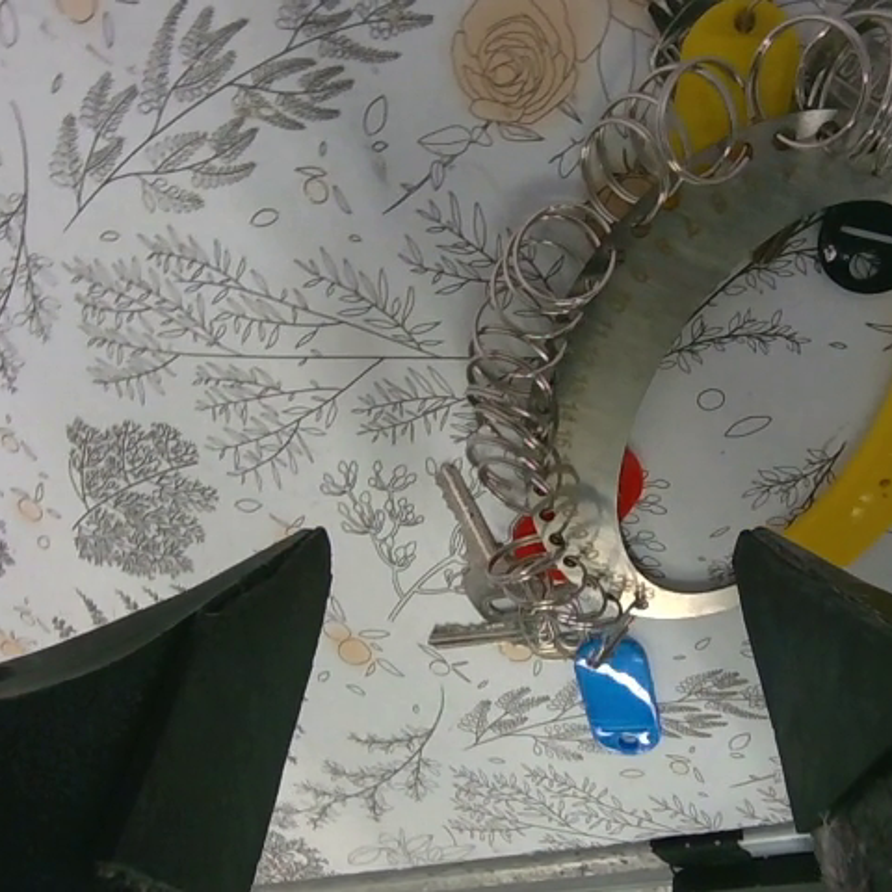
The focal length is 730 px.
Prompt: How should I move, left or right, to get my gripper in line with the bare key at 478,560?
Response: left

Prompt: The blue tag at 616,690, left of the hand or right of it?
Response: right

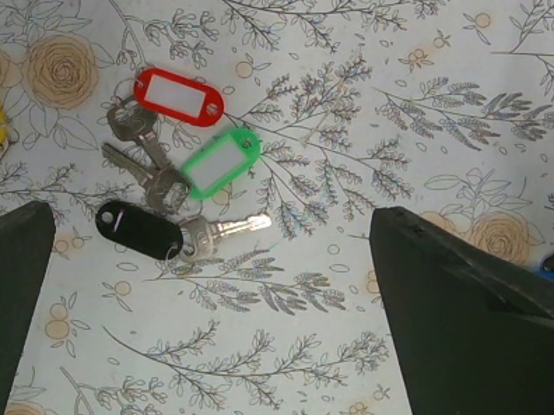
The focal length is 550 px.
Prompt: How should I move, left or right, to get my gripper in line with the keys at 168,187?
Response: left

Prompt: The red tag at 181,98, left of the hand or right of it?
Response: left

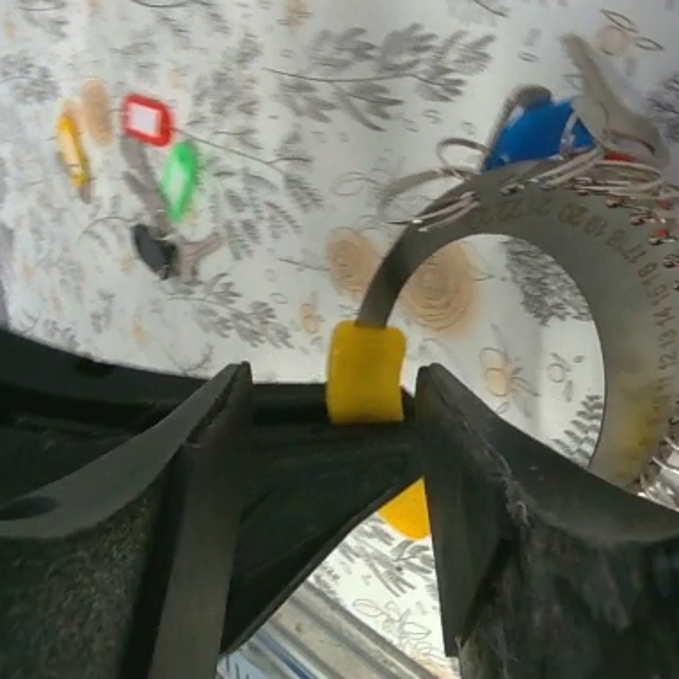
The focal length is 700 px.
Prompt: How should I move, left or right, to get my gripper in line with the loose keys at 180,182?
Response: left

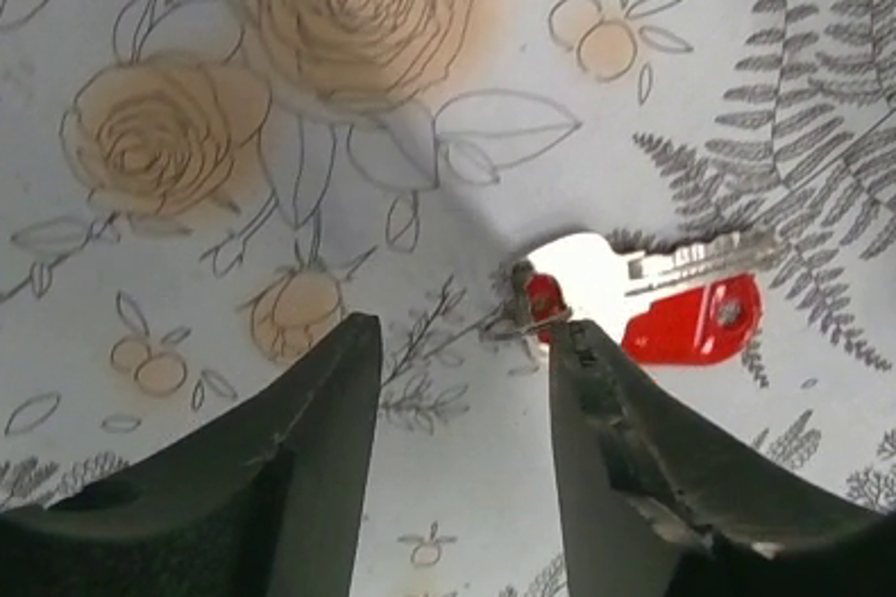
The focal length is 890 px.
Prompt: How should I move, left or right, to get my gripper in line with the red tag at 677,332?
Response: right

